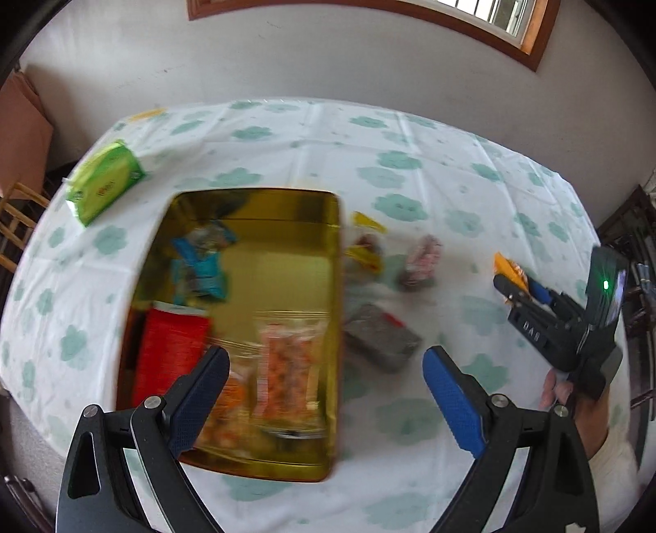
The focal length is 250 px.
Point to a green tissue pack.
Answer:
(105,180)

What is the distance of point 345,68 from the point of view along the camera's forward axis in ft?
2.621

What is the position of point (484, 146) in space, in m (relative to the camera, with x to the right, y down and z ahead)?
(0.336, -0.279, 0.406)

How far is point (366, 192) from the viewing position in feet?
0.984

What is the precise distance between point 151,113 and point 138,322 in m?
0.581

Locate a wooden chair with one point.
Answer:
(17,213)

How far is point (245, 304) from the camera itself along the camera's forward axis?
225mm

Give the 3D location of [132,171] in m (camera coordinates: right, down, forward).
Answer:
(-0.292, -0.161, 0.271)

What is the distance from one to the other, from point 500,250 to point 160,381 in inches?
15.82

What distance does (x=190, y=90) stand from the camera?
867mm

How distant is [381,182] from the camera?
31.1 centimetres

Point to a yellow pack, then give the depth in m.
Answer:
(365,250), 0.235 m

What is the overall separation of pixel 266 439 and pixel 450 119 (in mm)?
1335

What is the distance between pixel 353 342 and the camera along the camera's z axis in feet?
0.713

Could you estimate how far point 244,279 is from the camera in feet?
0.777

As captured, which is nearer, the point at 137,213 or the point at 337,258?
the point at 337,258

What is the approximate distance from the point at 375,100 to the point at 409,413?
1.189 meters

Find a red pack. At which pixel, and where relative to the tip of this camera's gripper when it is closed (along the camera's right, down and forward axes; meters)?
(172,348), offset (-0.123, 0.021, 0.039)

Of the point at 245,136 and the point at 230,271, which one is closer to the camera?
the point at 230,271

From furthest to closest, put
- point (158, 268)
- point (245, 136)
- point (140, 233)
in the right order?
1. point (245, 136)
2. point (140, 233)
3. point (158, 268)

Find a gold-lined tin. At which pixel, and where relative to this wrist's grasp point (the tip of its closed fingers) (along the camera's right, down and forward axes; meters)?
(287, 229), offset (-0.042, -0.087, 0.135)

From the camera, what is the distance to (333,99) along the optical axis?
94.3cm

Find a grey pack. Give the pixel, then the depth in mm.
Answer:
[381, 336], 194 mm
